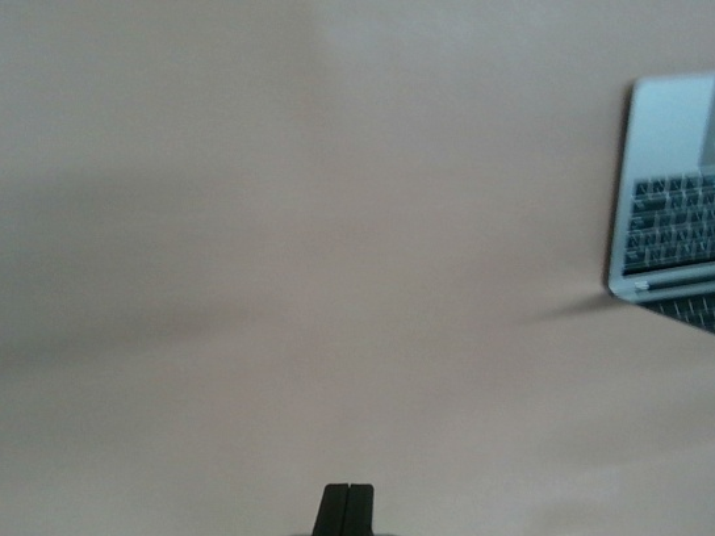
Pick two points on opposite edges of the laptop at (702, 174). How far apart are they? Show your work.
Real size ~ 28.3 cm
Edge pixels: (702, 74), (702, 329)
Apparent size = 329 - 74 = 255 px
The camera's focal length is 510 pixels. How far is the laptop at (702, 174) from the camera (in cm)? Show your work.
Depth = focal length * real size / apparent size = 510 * 28.3 / 255 = 56.6 cm
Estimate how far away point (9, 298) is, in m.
0.433
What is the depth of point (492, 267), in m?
0.514
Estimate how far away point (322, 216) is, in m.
0.458
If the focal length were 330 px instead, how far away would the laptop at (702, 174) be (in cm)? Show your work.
Depth = focal length * real size / apparent size = 330 * 28.3 / 255 = 36.6 cm
